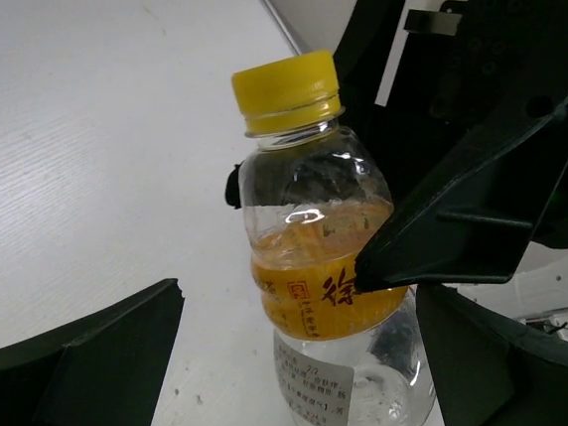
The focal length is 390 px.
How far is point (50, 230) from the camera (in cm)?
34.7
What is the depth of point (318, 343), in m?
0.13
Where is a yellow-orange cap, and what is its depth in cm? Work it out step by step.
Location: (291, 93)
Opposite edges: (240, 107), (337, 80)
Apparent size = √((337 − 240)² + (107 − 80)²) = 101 px
Physical size ≈ 3.0 cm
Distance = focal length × physical size / apparent size = 390 × 3.0 / 101 = 11.6 cm
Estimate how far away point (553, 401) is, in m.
0.06
